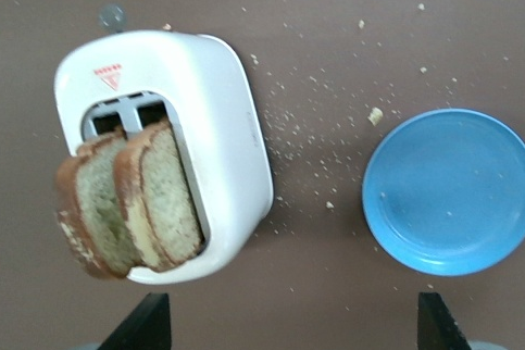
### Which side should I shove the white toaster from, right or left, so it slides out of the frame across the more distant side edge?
left

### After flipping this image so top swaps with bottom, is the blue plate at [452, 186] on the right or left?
right

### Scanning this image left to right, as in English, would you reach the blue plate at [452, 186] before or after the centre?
after

